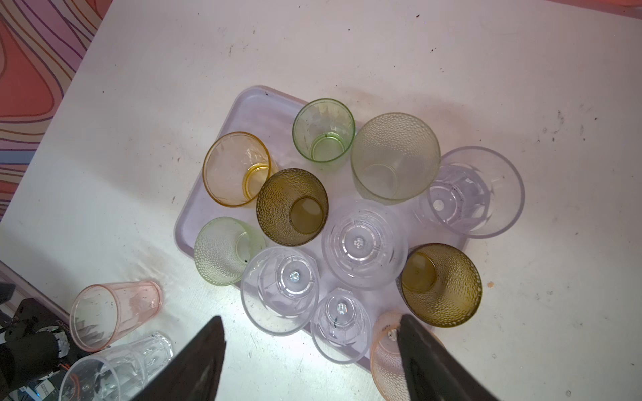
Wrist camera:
The axial distance from the jaws to the lavender tray at x=250, y=111 is 33.2cm.
The horizontal offset in the image from the tool tip to the lavender tray at x=250, y=111 is 10.2cm to the left.
From the hand camera's perspective, the lavender tray at x=250, y=111 is offset from the gripper centerline by 4.5cm up.
